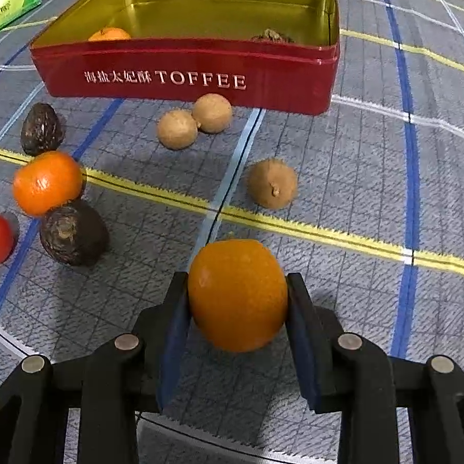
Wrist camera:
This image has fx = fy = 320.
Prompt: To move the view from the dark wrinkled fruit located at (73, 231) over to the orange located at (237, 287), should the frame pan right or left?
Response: right

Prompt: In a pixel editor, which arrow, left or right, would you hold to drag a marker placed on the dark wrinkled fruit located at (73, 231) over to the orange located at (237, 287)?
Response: right

